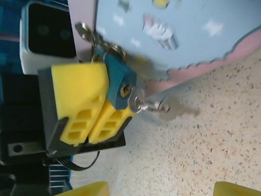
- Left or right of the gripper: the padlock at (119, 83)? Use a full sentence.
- The side of the gripper that the padlock at (119, 83) is on is the left.
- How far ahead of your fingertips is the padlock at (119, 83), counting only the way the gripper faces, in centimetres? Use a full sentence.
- Measured along the approach axis, the fingertips are short of the padlock at (119, 83) by 4.5 centimetres.
